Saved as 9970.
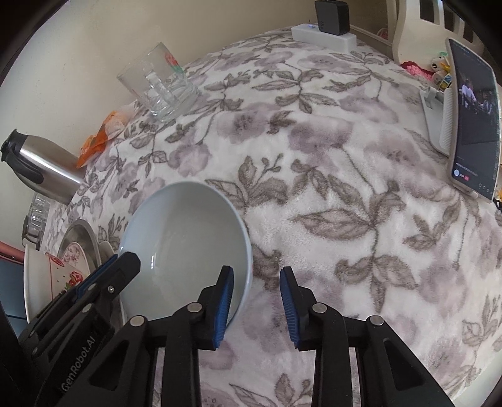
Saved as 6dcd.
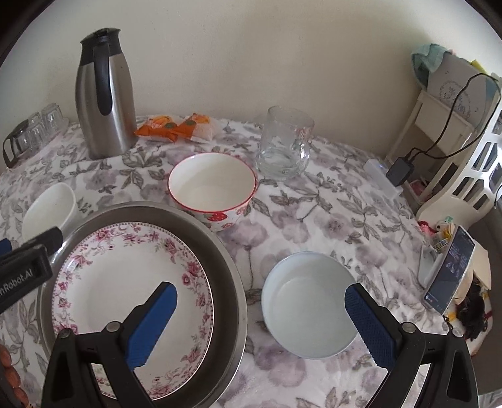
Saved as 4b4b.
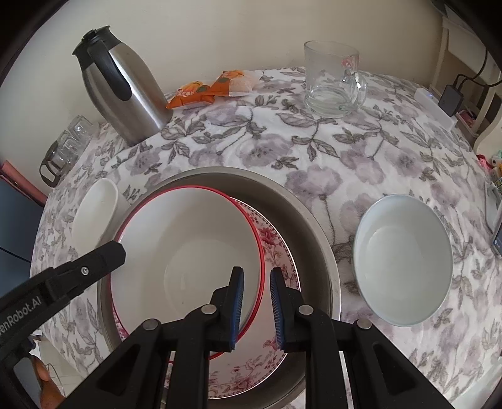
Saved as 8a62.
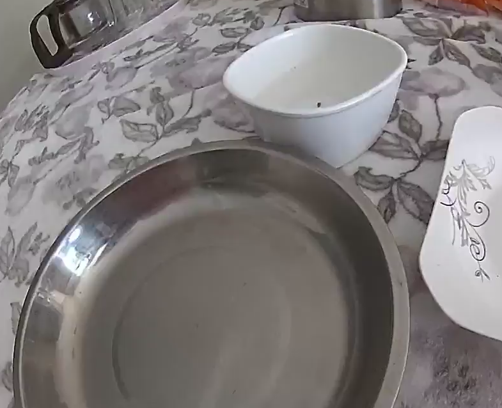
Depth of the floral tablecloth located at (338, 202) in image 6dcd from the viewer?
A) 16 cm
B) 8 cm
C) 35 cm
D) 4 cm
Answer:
C) 35 cm
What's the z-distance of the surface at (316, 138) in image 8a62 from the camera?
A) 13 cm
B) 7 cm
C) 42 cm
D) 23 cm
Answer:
D) 23 cm
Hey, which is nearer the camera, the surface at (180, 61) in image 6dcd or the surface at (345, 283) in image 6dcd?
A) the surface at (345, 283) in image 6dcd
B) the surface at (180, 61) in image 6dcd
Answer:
A) the surface at (345, 283) in image 6dcd
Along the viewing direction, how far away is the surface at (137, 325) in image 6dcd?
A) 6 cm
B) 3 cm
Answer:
A) 6 cm
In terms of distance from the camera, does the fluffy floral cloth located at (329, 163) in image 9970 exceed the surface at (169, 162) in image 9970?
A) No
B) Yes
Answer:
A) No
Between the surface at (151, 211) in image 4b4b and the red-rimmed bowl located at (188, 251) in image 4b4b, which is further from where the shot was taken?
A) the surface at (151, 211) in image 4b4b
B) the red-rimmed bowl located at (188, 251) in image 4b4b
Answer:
B) the red-rimmed bowl located at (188, 251) in image 4b4b
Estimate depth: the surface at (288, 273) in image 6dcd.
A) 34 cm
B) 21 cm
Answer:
B) 21 cm
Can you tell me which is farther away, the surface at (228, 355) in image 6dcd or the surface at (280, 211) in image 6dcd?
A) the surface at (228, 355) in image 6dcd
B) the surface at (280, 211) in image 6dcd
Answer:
B) the surface at (280, 211) in image 6dcd
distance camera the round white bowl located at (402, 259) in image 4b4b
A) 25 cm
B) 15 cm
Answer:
B) 15 cm
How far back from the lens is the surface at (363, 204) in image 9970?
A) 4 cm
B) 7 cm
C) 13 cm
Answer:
C) 13 cm
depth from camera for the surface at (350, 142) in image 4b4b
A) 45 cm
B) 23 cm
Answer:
B) 23 cm
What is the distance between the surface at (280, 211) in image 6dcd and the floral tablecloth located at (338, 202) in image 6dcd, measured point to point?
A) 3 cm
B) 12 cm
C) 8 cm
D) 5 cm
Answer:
B) 12 cm
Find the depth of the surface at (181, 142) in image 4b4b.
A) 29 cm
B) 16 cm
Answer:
A) 29 cm
